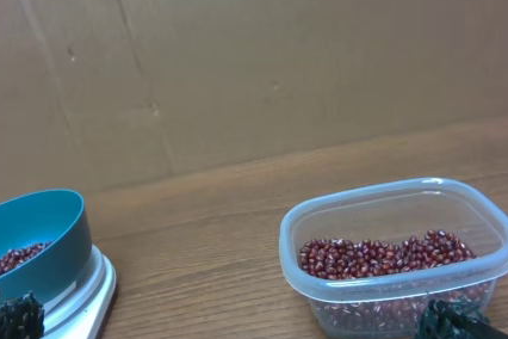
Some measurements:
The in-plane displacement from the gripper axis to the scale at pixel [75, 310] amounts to 14.5 cm to the left and 18.7 cm down.
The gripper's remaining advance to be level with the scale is 19.6 cm.
